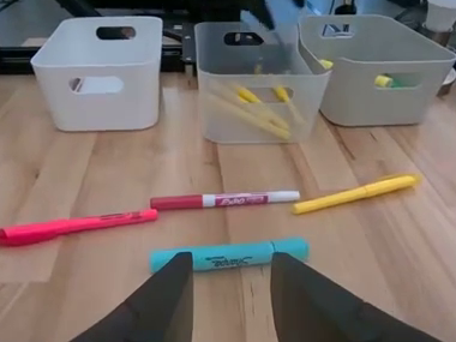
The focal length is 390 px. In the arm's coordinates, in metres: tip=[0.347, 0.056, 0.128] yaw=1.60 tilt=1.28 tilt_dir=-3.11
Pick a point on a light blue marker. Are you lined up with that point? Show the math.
Light blue marker: at (228, 257)
Where the gripper would land if lowered straight down: below the picture
Offset right in the picture ≈ 0.012 m
Offset up in the picture ≈ 0.129 m
Picture right, in the arm's axes = (cos(yaw), sin(yaw)) = (cos(1.60), sin(1.60)) = (-0.029, 1.000)
Picture up, in the arm's axes = (-sin(yaw), cos(yaw)) = (-1.000, -0.029)
Move = offset right × picture right + offset up × picture up = 0.012 × (-0.029, 1.000) + 0.129 × (-1.000, -0.029) = (-0.129, 0.008) m
Target = tip + move = (0.347, 0.056) + (-0.129, 0.008) = (0.218, 0.064) m
Distance to move = √((-0.129)² + 0.008²) = 0.129 m
Lined up (within 0.02 m)? 0.129 ≥ 0.02, so no
